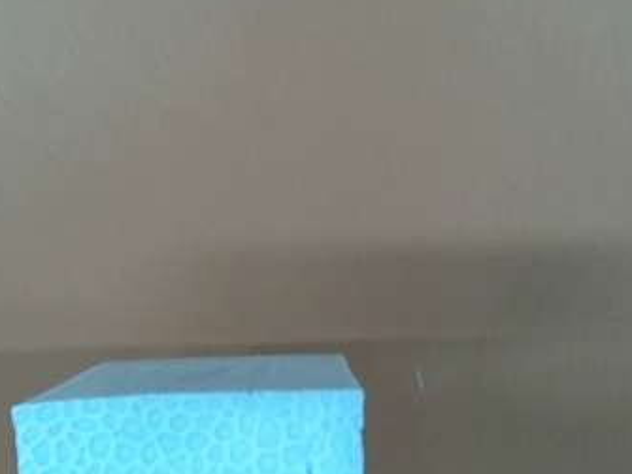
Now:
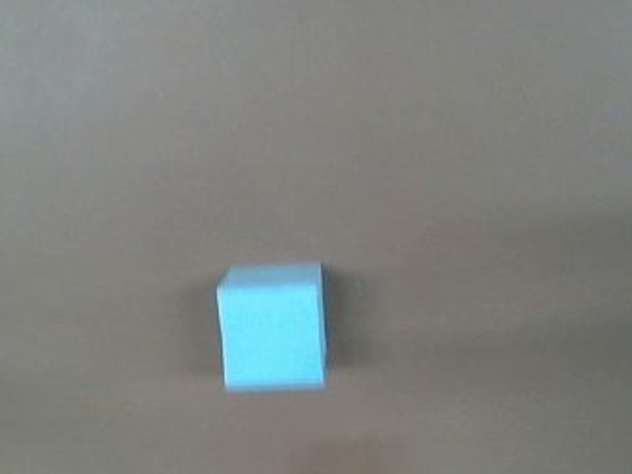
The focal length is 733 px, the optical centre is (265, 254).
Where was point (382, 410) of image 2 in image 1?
out of view
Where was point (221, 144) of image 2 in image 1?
[170, 68]
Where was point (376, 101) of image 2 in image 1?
[492, 12]
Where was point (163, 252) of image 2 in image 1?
[25, 283]
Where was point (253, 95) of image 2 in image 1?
out of view
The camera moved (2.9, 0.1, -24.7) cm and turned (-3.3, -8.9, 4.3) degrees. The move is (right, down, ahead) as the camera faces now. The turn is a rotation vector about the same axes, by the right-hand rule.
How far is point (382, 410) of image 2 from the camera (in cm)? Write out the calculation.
Same point in image 1: out of view, so can't triangulate
Depth by eye ≈ 49.7 cm
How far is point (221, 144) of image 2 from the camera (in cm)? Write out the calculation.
Same point in image 1: (170, 68)
Lens distortion: small
Corrected for the turn = (170, 68) rotated by (3.3, 8.9, -4.3) degrees = (268, 28)
Parallax in y = 28 - 144 = -116 px
Pixels from centre = 28 - 254 = -226 px
Depth = (focal length × move down - pixels from centre × move ahead) / parallax = (733 × 0.1 - (-226) × (-24.7)) / (-116) = (73.3 - 5582.2) / (-116) = -5508.9 / (-116) = 47.5 cm
